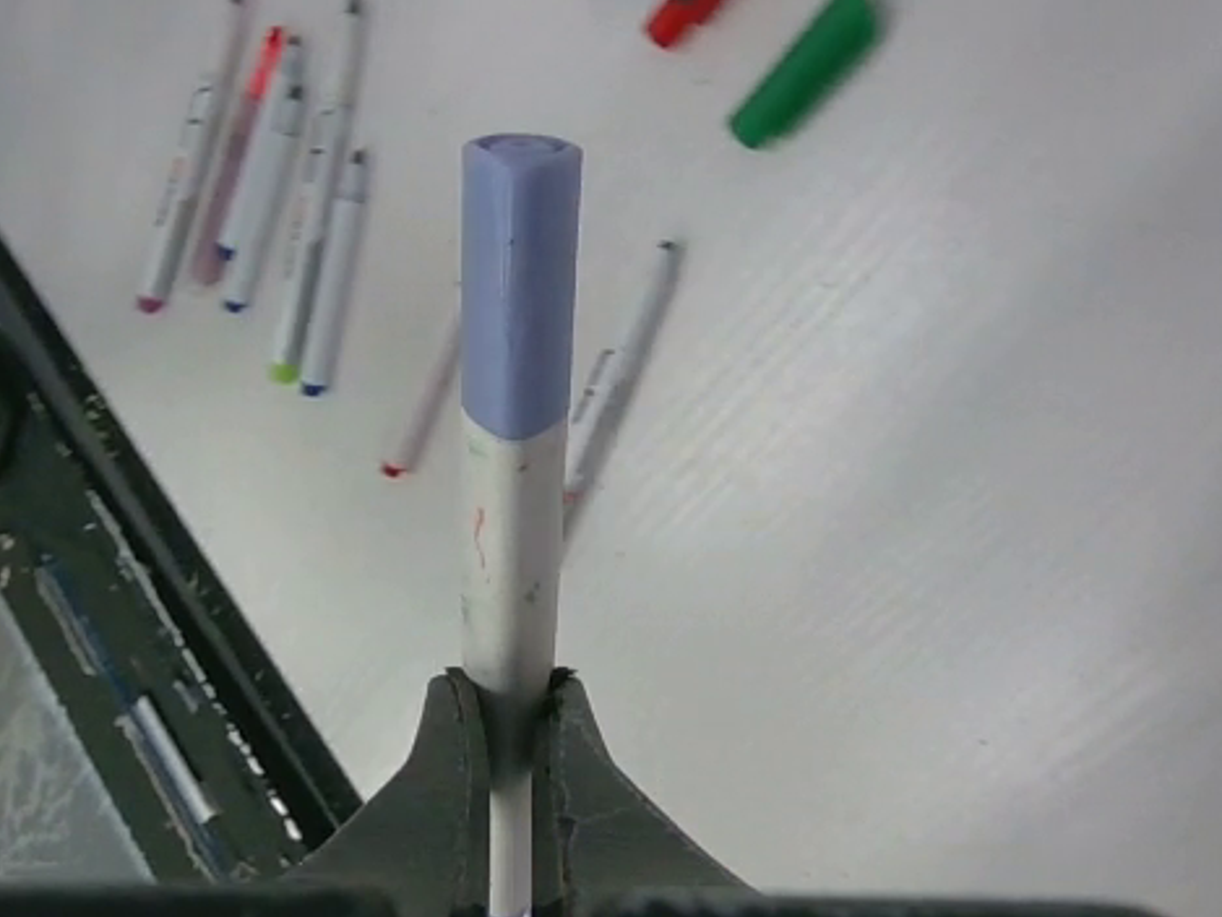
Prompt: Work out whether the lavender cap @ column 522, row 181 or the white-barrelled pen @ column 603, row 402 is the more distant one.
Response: the white-barrelled pen

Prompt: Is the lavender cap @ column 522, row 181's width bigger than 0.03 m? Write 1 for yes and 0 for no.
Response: 0

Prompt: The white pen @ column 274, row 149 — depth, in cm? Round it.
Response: 37 cm

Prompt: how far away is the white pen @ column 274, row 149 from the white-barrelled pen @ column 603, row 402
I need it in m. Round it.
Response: 0.17 m

